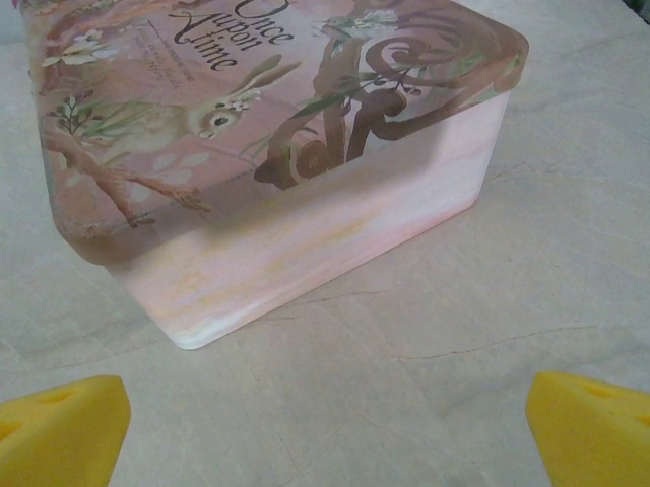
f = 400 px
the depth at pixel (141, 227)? 11.7 centimetres.
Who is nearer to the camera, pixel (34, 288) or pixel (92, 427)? Pixel (92, 427).
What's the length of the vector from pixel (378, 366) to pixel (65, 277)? 16.9 centimetres.
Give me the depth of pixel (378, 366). 16.6 centimetres.
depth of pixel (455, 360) 16.4 centimetres.
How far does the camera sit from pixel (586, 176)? 22.0 centimetres.
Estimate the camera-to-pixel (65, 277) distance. 21.1 centimetres.
